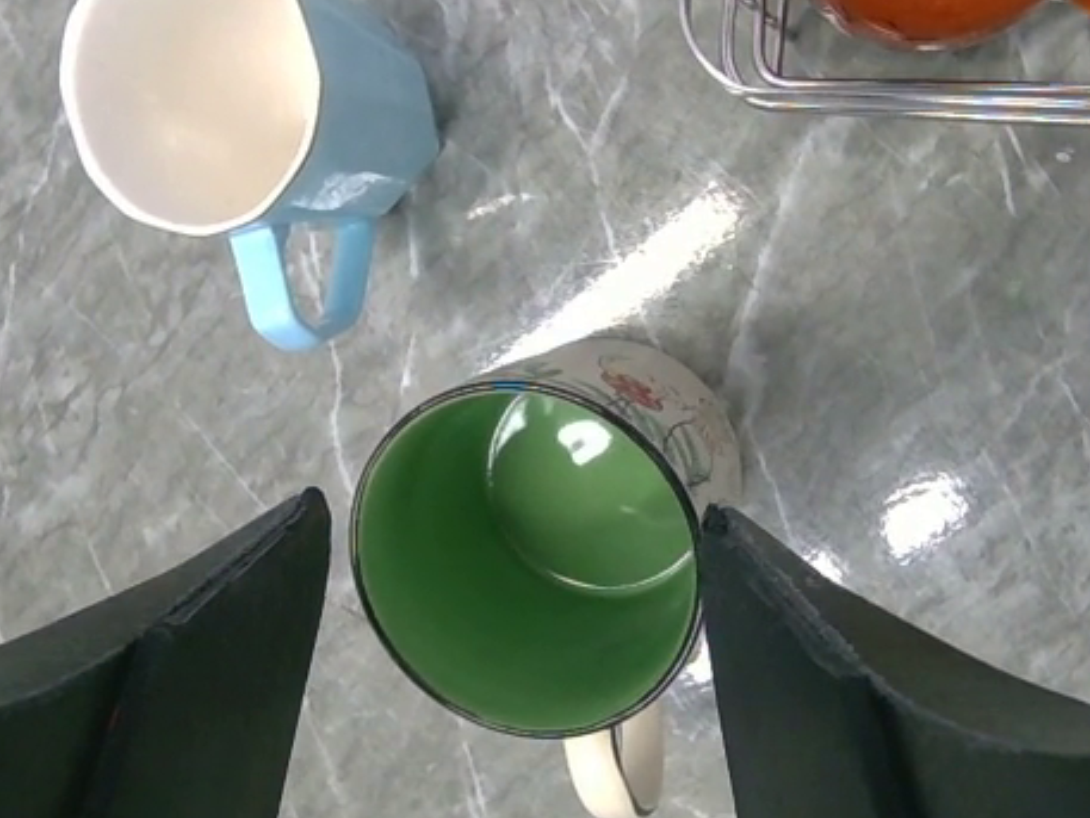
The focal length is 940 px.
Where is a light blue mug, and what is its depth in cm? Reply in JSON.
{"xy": [196, 84], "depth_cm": 28.5}
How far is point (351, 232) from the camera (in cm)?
32.1
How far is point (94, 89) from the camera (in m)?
0.268
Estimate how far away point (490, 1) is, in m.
0.340
